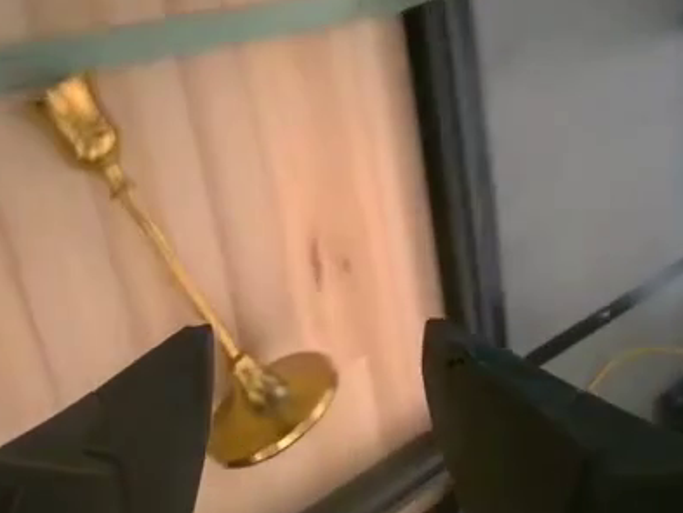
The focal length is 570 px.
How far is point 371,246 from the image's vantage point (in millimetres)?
303

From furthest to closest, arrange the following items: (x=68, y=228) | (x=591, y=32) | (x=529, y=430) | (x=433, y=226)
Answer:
(x=591, y=32)
(x=433, y=226)
(x=68, y=228)
(x=529, y=430)

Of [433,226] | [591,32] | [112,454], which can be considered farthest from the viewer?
[591,32]

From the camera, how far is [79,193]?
0.689 ft

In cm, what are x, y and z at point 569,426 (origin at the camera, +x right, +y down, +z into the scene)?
(2.6, 2.0, 7.0)

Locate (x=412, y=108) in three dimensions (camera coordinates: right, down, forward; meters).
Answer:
(0.037, -0.079, 0.306)

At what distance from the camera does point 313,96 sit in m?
0.27

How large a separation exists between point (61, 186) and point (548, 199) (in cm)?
30.4

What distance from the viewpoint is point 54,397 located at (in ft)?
0.71

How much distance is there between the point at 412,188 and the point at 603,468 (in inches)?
10.16

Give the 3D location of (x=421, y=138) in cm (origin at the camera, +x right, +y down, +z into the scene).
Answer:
(4.2, -6.4, 31.2)

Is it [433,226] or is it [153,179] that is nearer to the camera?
[153,179]

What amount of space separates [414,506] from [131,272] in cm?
21.4

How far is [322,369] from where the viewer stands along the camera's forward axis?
0.906 ft

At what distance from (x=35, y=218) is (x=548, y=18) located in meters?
0.32

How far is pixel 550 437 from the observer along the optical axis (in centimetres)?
7.2

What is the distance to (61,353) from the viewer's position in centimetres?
21.5

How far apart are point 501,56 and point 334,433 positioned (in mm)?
234

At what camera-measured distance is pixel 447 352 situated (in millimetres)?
98

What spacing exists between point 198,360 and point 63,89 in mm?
160

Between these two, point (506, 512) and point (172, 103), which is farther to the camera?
point (172, 103)

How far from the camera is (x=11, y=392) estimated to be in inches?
8.07

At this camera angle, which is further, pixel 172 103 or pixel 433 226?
pixel 433 226
